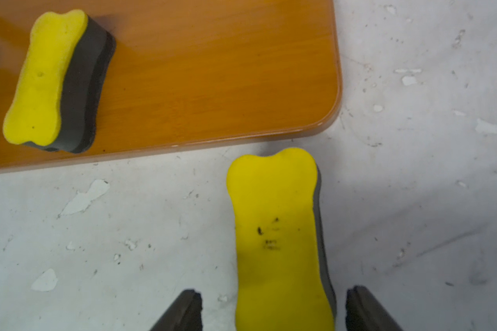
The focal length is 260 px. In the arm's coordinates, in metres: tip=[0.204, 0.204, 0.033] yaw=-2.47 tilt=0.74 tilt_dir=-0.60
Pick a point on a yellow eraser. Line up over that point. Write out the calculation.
Yellow eraser: at (277, 248)
Going straight down, the gripper lands at: (275, 300)
Offset right in the picture ~ 0.002 m
Offset up in the picture ~ 0.018 m
Picture right, in the arm's axes = (cos(yaw), sin(yaw)) = (cos(-2.47), sin(-2.47)) = (-0.783, -0.622)
Picture up, in the arm's axes = (-sin(yaw), cos(yaw)) = (0.622, -0.783)
Move = offset right * picture right + offset up * picture up = 0.002 * (-0.783, -0.622) + 0.018 * (0.622, -0.783) = (0.010, -0.015) m
Target = tip + move = (0.204, 0.204) + (0.010, -0.015) = (0.214, 0.189) m
Length of the move = sqrt(0.010**2 + (-0.015)**2) = 0.018 m
Lined up already (within 0.02 m)? 0.018 < 0.02, so yes
